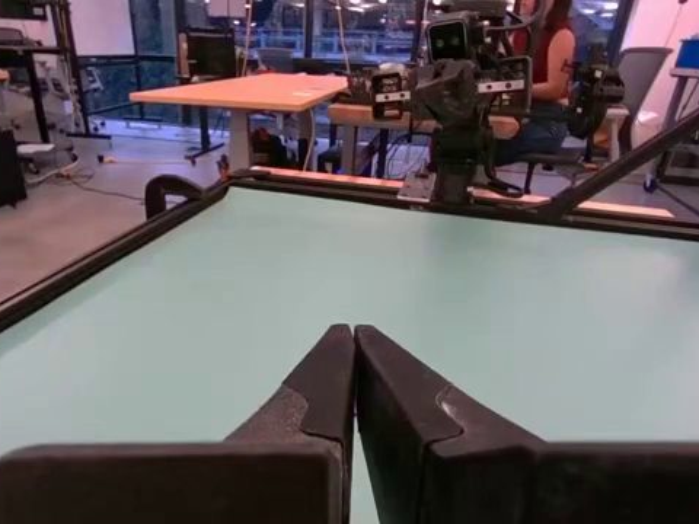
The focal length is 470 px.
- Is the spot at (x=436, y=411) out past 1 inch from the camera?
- yes
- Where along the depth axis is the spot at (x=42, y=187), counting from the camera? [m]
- 3.743 metres
